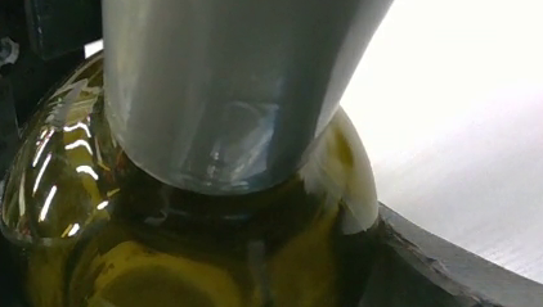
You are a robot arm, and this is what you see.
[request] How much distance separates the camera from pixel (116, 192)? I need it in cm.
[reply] approximately 9.0 centimetres
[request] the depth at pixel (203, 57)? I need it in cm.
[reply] approximately 6.5 centimetres
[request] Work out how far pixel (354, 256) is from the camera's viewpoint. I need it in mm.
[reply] approximately 105 millimetres
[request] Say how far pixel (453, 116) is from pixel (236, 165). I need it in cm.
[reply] approximately 26.1 centimetres
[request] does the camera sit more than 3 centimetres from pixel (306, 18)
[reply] yes
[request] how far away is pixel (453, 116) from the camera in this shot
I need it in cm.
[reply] approximately 31.9 centimetres
